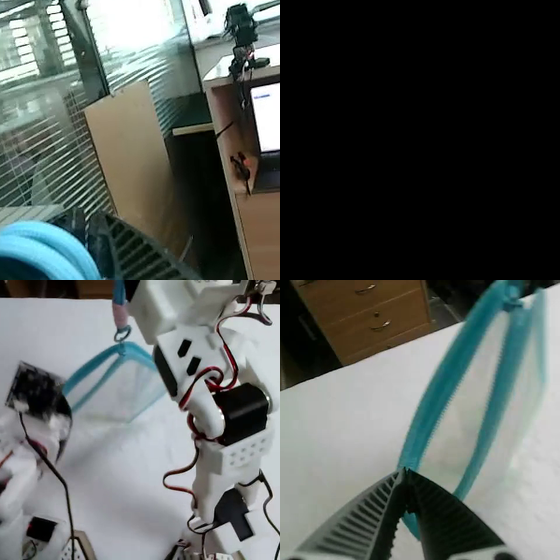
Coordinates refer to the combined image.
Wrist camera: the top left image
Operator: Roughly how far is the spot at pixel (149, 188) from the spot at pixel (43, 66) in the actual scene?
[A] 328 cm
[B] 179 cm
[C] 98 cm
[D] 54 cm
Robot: D
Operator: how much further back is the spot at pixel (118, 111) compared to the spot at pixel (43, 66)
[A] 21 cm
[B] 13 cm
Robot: A
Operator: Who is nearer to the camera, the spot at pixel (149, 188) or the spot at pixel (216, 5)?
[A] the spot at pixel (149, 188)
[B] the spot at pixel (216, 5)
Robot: A
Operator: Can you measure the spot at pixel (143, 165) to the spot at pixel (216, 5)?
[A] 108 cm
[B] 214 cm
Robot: A
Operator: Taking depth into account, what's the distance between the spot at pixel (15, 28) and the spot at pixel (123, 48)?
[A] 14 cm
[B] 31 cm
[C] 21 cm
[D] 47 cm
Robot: D
